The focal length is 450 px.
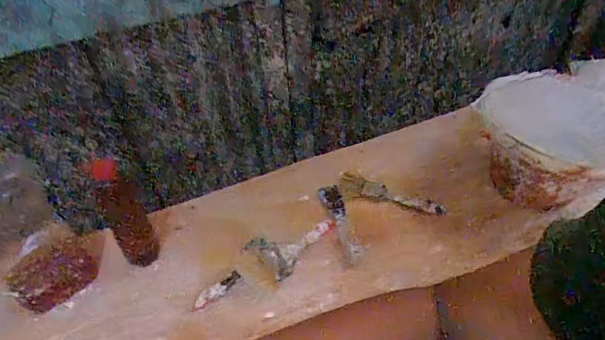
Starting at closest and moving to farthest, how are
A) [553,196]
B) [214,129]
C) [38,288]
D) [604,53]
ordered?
1. [38,288]
2. [553,196]
3. [214,129]
4. [604,53]

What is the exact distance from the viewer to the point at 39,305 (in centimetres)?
69.3

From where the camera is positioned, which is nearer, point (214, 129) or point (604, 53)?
point (214, 129)

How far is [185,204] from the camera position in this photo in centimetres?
82.5

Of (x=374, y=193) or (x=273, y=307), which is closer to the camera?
(x=273, y=307)

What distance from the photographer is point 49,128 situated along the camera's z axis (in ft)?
2.428

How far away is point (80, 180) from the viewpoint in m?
0.766

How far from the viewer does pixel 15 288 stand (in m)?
0.672

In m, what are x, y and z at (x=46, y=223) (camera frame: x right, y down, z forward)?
(-0.389, 0.081, 0.690)

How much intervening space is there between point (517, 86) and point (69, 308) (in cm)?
88.6

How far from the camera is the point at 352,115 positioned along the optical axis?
83.9cm

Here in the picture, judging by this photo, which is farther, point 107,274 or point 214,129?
point 214,129

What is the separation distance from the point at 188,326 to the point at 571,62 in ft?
2.934

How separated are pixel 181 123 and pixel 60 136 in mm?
196

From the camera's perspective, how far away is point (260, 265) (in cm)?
74.1

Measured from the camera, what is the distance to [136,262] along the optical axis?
758 mm

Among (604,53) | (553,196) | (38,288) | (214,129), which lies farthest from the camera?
(604,53)

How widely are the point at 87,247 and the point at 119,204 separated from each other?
88 mm

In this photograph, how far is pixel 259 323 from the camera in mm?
701

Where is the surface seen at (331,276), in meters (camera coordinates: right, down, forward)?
(0.046, 0.172, 0.736)

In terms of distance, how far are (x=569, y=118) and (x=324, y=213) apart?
61.0cm

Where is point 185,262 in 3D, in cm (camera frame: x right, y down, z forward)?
(-19.5, 15.4, 75.4)

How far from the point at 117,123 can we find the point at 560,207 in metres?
0.767
